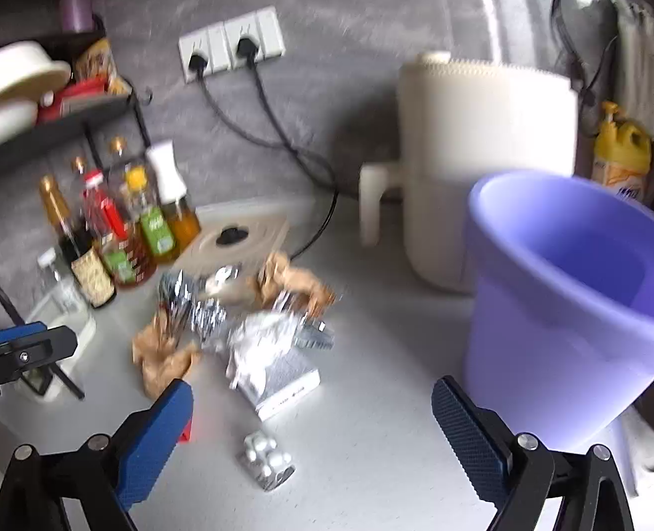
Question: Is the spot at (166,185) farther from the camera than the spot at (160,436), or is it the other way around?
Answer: the spot at (166,185)

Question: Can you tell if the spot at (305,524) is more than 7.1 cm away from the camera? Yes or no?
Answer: yes

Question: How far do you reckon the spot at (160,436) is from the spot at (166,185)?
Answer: approx. 49.6 cm

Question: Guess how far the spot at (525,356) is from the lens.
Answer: approx. 13.6 cm

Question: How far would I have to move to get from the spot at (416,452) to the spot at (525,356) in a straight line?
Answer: approx. 12.0 cm

